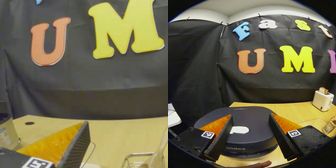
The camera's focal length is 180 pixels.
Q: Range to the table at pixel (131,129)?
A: ~66.6 cm
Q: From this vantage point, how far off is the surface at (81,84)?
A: ~91.9 cm
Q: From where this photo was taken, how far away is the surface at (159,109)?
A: ~72.5 cm
